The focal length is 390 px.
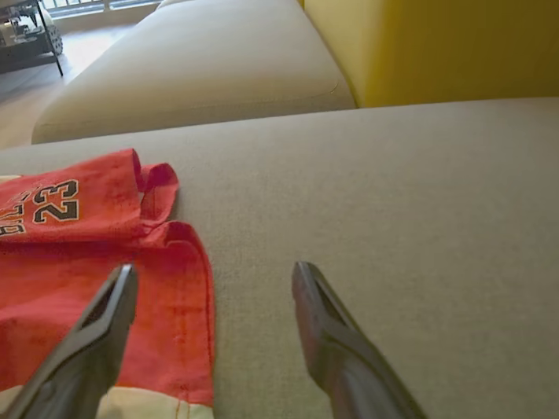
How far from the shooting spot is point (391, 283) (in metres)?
0.223

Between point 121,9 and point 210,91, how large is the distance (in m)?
3.572

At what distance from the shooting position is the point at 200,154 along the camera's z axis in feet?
1.190

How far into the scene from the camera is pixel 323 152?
352mm

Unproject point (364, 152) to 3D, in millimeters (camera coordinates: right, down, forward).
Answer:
(69, -47, 349)

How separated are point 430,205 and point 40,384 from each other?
26.4 cm

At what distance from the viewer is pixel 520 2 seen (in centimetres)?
53.6

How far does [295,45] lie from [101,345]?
0.811 meters

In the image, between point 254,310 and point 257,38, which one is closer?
point 254,310

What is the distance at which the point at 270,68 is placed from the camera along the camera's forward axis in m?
0.676

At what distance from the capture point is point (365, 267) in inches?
9.19

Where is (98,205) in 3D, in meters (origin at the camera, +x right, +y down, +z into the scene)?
(-0.118, -0.003, 0.240)

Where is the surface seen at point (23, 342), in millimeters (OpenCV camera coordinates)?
(-119, 62, 159)

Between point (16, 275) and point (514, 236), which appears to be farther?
point (514, 236)

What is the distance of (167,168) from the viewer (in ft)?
0.946

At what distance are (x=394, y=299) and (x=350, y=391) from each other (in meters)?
0.150

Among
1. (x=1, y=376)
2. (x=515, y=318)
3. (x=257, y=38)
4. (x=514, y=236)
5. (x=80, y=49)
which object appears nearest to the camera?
(x=1, y=376)

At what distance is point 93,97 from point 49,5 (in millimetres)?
3822

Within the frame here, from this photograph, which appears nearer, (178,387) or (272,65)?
(178,387)

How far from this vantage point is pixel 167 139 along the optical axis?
1.315 ft

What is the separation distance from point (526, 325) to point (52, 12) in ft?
14.647

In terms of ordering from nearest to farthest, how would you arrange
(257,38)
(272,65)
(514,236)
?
1. (514,236)
2. (272,65)
3. (257,38)

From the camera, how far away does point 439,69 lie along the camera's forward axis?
579mm
